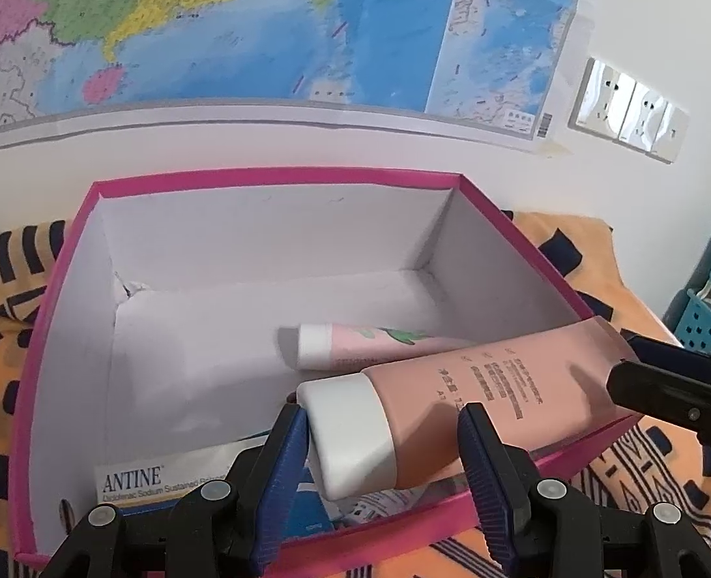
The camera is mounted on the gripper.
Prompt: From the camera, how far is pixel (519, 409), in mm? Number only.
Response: 131

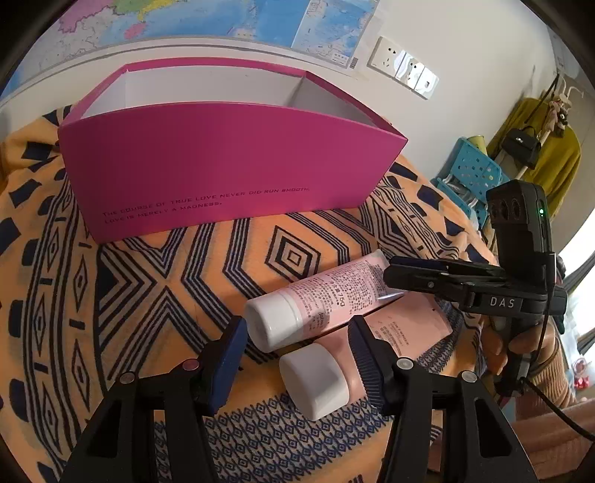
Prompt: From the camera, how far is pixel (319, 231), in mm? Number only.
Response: 221

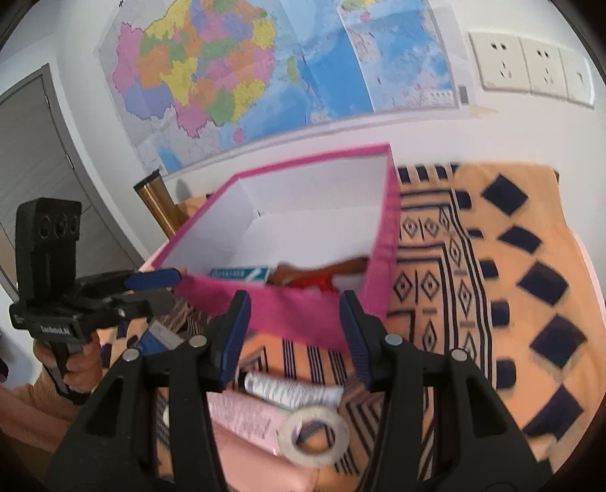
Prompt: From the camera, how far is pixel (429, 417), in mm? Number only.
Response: 123

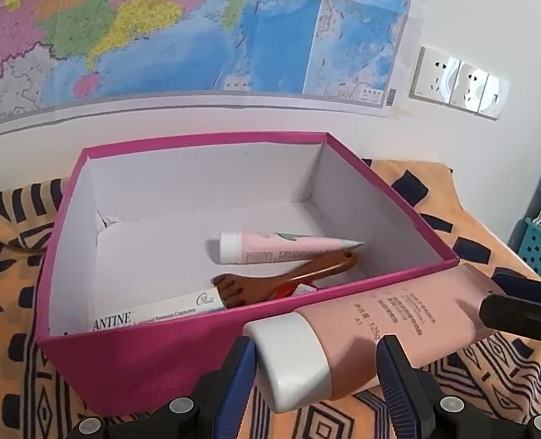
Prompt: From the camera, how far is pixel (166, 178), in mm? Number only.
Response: 360

